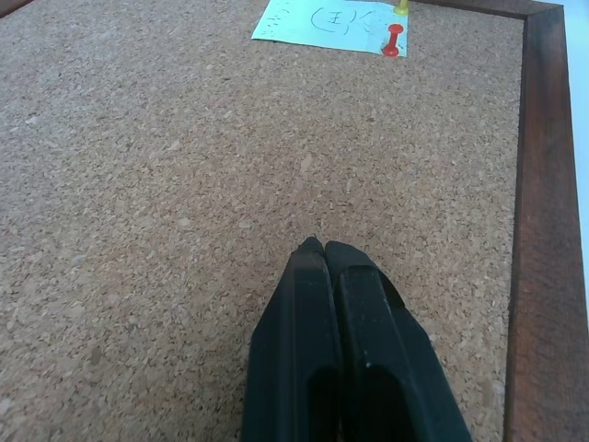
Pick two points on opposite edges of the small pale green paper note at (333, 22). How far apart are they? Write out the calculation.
True size ≈ 7.5 cm
Edges: (263, 14), (406, 31)
Size in the image = √((406 − 263)² + (31 − 14)²) = 144 px
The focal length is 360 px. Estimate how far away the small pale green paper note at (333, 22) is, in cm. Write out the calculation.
Depth = focal length × true size / size in the image = 360 × 7.5 / 144 = 18.8 cm
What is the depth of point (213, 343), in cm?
9.1
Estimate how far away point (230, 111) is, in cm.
14.3
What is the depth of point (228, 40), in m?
0.176
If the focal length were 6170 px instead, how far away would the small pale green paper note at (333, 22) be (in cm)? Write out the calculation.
Depth = focal length × true size / size in the image = 6170 × 7.5 / 144 = 321.4 cm
